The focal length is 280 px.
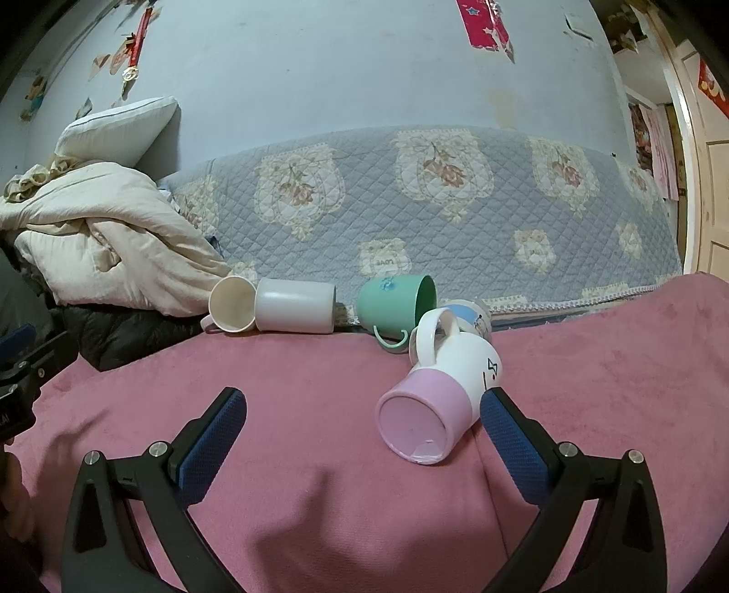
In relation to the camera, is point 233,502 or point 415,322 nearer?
point 233,502

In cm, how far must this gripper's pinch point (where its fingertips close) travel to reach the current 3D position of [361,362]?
19.5

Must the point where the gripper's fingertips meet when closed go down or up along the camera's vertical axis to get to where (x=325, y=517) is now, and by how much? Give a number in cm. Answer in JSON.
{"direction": "down", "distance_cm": 9.5}

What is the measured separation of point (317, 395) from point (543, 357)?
260 millimetres

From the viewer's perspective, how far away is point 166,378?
26.1 centimetres

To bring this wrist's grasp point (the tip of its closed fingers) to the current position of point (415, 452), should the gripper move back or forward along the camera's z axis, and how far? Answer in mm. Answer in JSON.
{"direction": "forward", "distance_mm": 53}

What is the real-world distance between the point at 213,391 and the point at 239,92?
733mm

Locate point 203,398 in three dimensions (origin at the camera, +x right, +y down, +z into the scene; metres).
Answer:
(-0.159, 0.090, 0.234)

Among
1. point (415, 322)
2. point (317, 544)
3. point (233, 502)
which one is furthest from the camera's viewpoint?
point (415, 322)

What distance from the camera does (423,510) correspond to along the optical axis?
0.143m

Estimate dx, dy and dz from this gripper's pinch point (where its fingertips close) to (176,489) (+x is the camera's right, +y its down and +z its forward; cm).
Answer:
(-5.3, 1.3, -7.7)

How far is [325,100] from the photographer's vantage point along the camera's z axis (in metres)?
0.525

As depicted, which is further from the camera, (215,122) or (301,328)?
(215,122)

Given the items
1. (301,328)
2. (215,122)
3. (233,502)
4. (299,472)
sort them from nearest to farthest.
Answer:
1. (233,502)
2. (299,472)
3. (301,328)
4. (215,122)

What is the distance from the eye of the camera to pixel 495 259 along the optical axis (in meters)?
0.461

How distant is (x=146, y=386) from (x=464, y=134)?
0.662 metres

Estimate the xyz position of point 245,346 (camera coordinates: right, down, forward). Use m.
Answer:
(-0.159, 0.052, 0.350)

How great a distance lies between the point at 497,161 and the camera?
1.496 ft

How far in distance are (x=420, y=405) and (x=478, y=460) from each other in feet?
0.246

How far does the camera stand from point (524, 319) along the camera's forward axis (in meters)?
0.408

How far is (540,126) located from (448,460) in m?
0.739

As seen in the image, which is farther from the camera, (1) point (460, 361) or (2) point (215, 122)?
(2) point (215, 122)

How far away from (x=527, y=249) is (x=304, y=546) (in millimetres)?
542

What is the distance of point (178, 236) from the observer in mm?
366

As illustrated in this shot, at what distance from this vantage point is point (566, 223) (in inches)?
17.47

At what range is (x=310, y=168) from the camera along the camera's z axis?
0.504 m

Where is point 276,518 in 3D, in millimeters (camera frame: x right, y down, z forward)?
(-56, 134, 135)
